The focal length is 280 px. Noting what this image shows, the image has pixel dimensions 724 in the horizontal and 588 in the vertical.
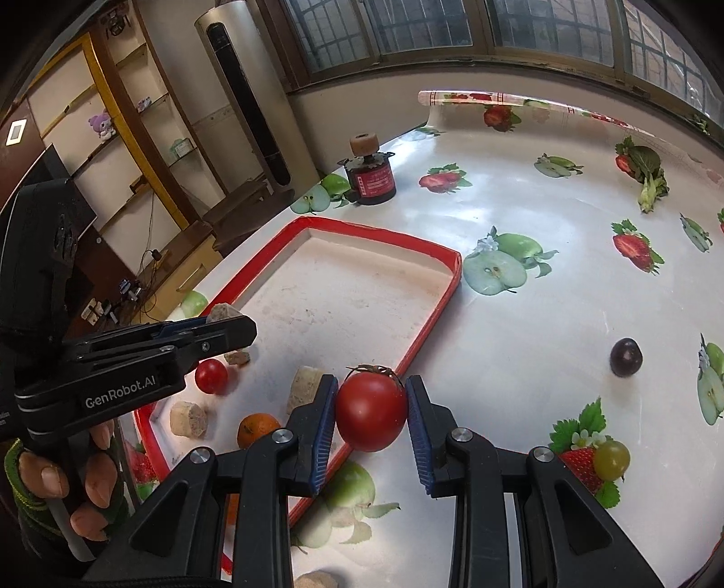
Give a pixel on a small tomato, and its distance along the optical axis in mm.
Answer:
(211,376), 210 mm

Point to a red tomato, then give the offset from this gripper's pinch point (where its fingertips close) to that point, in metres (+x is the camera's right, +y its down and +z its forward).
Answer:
[371, 414], offset (0.000, 0.002, -0.029)

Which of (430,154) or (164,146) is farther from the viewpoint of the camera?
(164,146)

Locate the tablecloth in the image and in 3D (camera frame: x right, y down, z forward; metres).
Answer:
(565,294), at (0.169, -0.015, 0.197)

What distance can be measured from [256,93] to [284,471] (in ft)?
6.429

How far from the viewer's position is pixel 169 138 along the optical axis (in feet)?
4.102

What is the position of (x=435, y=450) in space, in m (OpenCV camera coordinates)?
(0.020, 0.041, 0.074)

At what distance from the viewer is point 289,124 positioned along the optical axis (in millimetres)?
1544

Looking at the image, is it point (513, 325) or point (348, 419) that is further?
point (513, 325)

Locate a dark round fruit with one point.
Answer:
(626, 357)

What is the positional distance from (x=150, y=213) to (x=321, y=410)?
7.020ft

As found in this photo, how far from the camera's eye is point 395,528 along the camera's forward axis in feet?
0.438

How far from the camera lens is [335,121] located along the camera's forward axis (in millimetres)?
1551

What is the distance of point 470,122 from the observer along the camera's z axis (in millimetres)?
432

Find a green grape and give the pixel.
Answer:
[612, 458]

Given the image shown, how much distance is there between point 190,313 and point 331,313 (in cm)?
19.2

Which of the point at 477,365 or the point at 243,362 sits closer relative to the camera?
the point at 477,365

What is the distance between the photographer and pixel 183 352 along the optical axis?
10.3 centimetres

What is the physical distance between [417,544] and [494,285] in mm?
207

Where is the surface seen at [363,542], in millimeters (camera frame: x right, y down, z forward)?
(-4, 146, 131)

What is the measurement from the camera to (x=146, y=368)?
0.076 meters

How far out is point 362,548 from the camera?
0.128 meters
